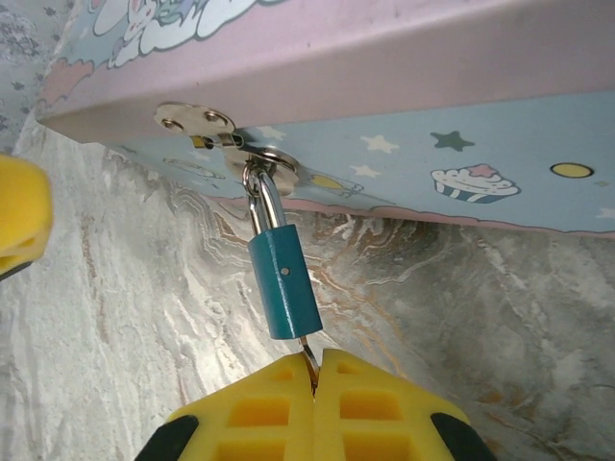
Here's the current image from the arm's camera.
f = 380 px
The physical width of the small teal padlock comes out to 1.1 cm.
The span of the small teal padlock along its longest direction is 4.1 cm.
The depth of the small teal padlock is 8.1 cm.
